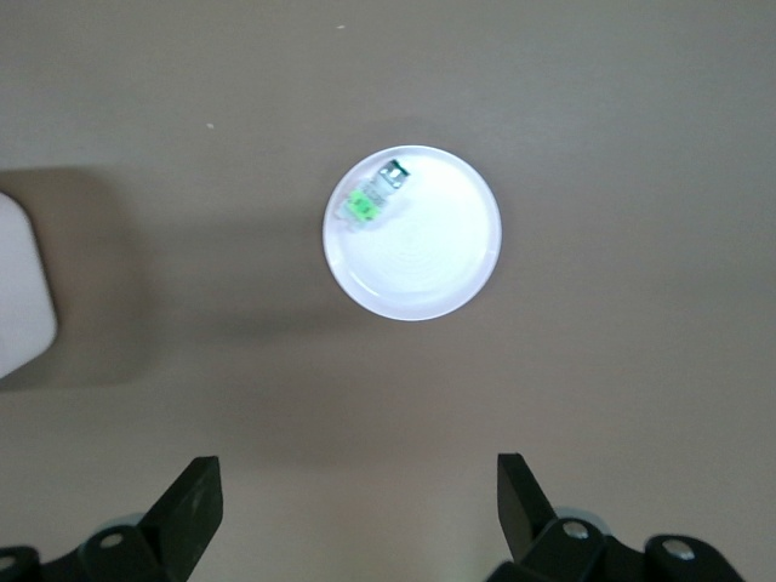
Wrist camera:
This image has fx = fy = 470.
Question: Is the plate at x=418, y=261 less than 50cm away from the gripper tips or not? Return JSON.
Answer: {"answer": true}

